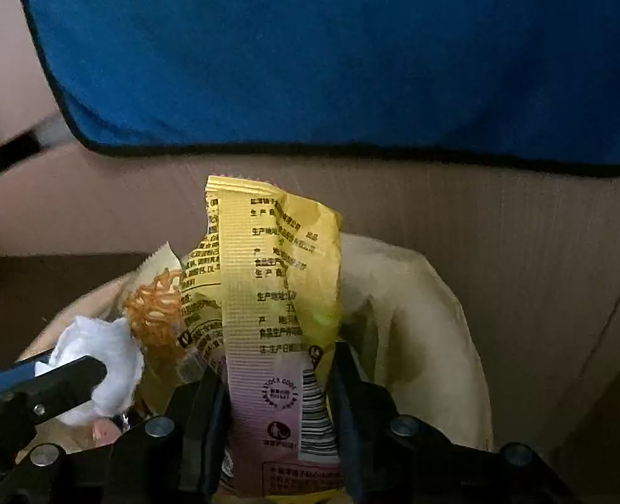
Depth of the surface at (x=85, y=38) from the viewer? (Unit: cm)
The surface at (x=85, y=38) appears at a camera distance of 16.6 cm.

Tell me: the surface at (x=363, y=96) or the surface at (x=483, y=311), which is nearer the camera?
Between the surface at (x=483, y=311) and the surface at (x=363, y=96), the nearer to the camera turns out to be the surface at (x=363, y=96).

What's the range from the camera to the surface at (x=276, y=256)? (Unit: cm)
The surface at (x=276, y=256) appears at a camera distance of 9.2 cm.

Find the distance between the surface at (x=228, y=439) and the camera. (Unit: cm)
The photo places the surface at (x=228, y=439) at a depth of 8.9 cm.

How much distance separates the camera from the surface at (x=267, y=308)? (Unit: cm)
The surface at (x=267, y=308) has a depth from the camera of 8.9 cm.

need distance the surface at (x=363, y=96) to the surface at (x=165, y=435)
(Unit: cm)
The distance from the surface at (x=363, y=96) to the surface at (x=165, y=435) is 15.5 cm.

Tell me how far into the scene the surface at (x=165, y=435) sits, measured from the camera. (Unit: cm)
The estimated depth of the surface at (x=165, y=435) from the camera is 7.0 cm.

